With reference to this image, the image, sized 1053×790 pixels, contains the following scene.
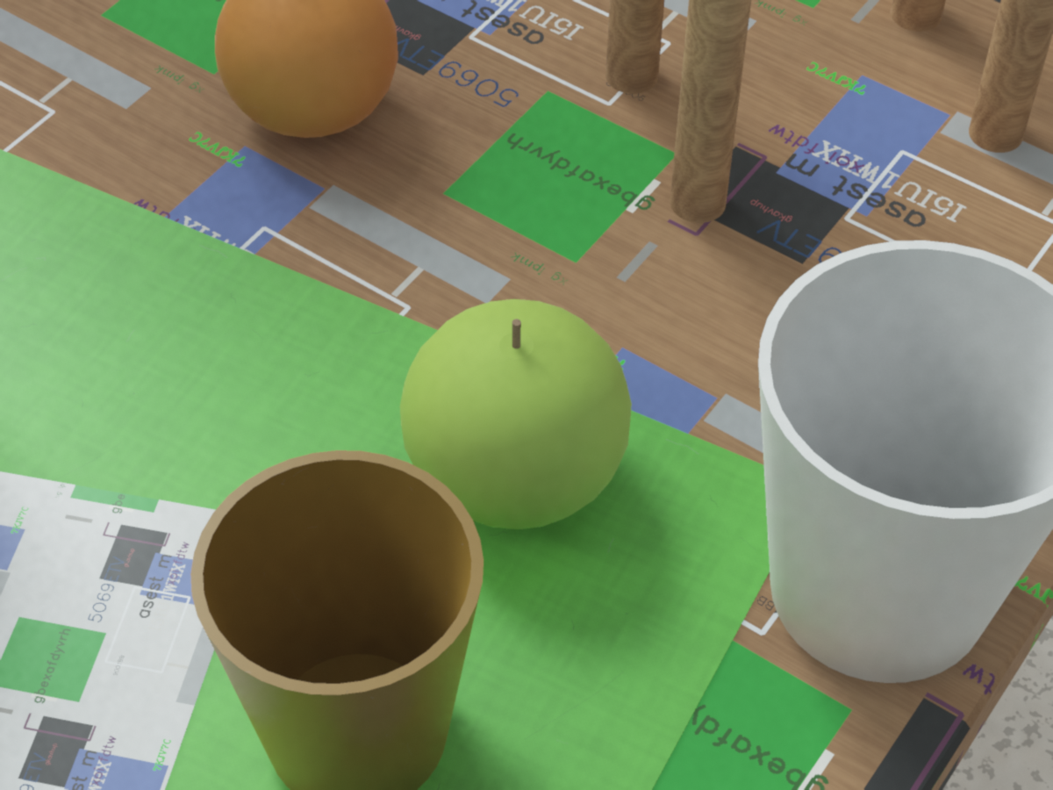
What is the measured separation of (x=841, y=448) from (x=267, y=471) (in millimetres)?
175

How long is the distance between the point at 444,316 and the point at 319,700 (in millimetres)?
206

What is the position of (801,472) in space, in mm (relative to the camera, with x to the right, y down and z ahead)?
(69, 19, 495)

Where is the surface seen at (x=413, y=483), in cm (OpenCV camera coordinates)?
(-2.9, 2.3, 50.9)

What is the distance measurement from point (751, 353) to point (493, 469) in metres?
0.12

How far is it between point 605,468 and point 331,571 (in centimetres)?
8.6

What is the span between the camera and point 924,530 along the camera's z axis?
19.06 inches

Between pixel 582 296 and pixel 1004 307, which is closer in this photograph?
pixel 1004 307

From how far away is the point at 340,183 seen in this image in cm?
68.7

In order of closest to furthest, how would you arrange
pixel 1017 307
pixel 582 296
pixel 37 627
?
pixel 1017 307, pixel 37 627, pixel 582 296

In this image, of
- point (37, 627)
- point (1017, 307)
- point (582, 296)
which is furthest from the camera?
point (582, 296)

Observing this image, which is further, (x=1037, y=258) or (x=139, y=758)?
(x=1037, y=258)

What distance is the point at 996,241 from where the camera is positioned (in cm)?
67.3

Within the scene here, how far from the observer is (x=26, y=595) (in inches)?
22.84

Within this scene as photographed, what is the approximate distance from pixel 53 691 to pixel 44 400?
4.19 inches

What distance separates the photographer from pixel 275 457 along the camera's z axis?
613 mm

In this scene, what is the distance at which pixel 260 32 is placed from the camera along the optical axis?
659 mm

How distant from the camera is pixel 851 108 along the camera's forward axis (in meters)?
0.71

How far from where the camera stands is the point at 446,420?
0.56 meters

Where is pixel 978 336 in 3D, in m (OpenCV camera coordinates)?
(0.125, -0.016, 0.546)

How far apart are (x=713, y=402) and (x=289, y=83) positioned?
178 mm

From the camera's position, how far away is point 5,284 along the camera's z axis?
2.152 ft

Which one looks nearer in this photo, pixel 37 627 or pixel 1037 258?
pixel 37 627
